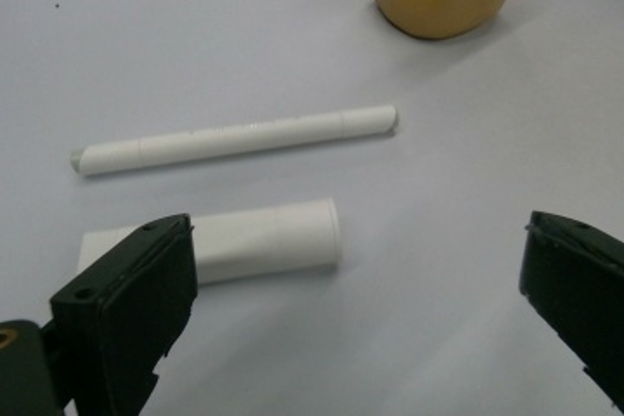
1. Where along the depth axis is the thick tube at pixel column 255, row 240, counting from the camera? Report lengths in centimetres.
12.6
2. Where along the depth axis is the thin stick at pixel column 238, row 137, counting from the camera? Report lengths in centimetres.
16.6
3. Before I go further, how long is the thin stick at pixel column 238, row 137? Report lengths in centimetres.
14.5
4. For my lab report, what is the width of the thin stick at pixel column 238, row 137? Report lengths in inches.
0.5
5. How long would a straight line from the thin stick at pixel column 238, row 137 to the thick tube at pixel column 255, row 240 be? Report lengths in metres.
0.060
